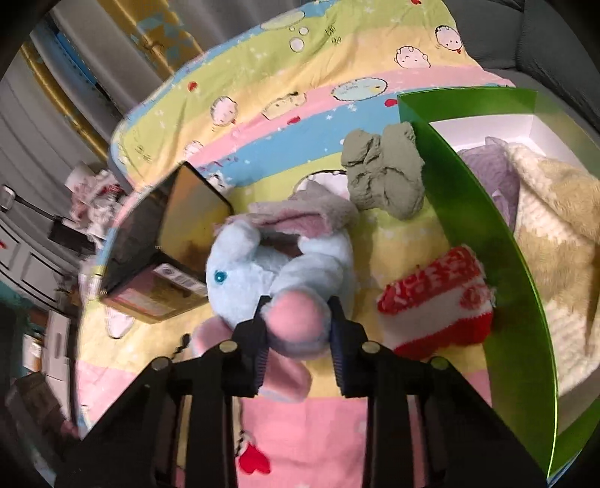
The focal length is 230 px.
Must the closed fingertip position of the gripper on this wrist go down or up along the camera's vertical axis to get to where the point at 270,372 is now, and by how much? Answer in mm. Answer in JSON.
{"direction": "down", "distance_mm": 35}

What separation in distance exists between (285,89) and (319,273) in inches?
17.52

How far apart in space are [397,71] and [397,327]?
17.63 inches

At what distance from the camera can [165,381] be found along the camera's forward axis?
0.06m

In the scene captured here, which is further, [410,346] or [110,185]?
[110,185]

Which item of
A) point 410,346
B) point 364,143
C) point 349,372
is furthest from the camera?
point 364,143

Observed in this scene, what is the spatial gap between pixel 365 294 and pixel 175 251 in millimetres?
144

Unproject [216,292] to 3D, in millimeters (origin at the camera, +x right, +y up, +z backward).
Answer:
(-55, -30, -141)

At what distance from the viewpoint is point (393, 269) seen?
15.9cm

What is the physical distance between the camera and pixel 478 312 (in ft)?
0.28

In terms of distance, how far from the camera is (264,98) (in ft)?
1.36

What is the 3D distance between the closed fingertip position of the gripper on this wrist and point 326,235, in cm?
4.5

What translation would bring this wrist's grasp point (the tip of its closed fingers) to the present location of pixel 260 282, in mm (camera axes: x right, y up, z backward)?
(-26, 15, -6)

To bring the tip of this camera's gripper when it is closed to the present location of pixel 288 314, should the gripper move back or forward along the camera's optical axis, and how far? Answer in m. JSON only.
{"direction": "back", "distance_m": 0.034}

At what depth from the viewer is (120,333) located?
0.863 ft

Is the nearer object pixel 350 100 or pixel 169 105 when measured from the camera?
pixel 350 100

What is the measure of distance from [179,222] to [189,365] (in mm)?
131

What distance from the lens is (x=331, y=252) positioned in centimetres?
13.5

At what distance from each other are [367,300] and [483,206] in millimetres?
101

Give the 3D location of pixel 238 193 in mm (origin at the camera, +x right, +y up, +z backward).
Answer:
(-82, 68, -288)

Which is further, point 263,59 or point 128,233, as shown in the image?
point 263,59

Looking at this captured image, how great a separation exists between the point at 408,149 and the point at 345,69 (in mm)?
370

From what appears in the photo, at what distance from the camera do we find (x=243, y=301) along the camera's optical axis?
0.443 ft

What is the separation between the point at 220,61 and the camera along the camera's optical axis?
0.37 m

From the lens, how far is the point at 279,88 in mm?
403

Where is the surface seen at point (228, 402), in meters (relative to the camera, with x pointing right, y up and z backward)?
(-0.022, -0.048, -0.056)

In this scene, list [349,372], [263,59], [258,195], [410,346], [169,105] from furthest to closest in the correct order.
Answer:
1. [169,105]
2. [263,59]
3. [258,195]
4. [410,346]
5. [349,372]
